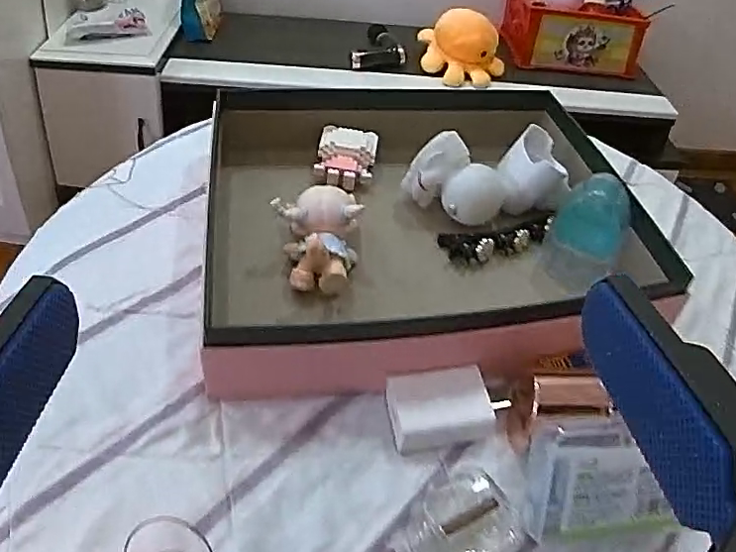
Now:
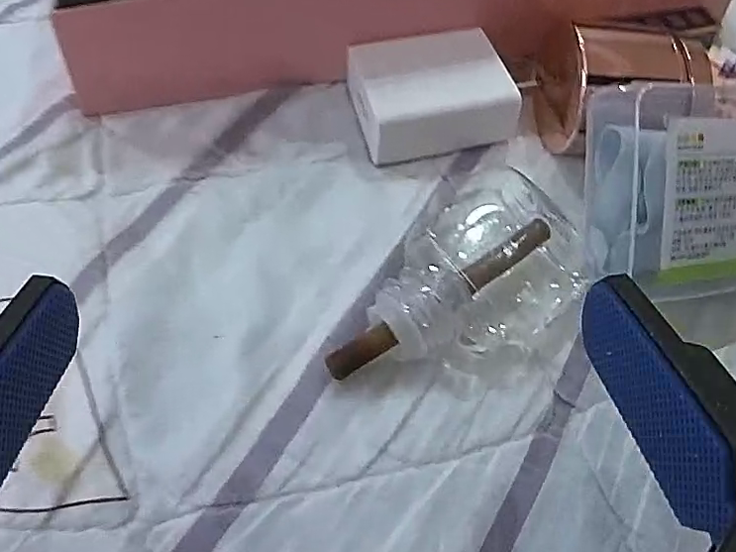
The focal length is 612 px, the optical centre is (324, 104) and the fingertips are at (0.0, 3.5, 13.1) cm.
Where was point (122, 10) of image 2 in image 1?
[246, 352]
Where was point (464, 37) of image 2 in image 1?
[464, 373]
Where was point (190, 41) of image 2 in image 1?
[288, 371]
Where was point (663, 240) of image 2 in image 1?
[563, 516]
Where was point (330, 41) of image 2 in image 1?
[376, 371]
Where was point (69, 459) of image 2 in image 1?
out of view
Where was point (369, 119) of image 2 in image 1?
[398, 425]
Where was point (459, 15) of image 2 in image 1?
[463, 356]
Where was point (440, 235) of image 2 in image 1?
[431, 504]
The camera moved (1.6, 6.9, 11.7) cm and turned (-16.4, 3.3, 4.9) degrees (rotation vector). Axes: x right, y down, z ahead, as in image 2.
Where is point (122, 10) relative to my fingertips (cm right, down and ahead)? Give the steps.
Same point in image 1: (246, 352)
Lens distortion: too large to triangulate
Depth ≈ 17.8 cm
Right of the camera ≈ -6.2 cm
Down from the camera ≈ -2.9 cm
Offset = (right, down, depth) - fingertips = (-6.2, -2.9, 17.8) - (0.0, 3.5, 13.1) = (-6.2, -6.4, 4.7) cm
Would closing now pinch that exact spot? no
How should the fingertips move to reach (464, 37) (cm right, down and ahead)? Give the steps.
Same point in image 1: (464, 373)
Lens distortion: too large to triangulate
Depth ≈ 20.9 cm
Right of the camera = (x - centre x) · depth / focal length = (464 - 324) · 20.9 / 612 = 4.8 cm
Down from the camera = (y - centre y) · depth / focal length = (37 - 104) · 20.9 / 612 = -2.3 cm
Offset = (right, down, depth) - fingertips = (4.8, -2.3, 20.9) - (0.0, 3.5, 13.1) = (4.8, -5.8, 7.8) cm
Would closing now pinch that exact spot? no
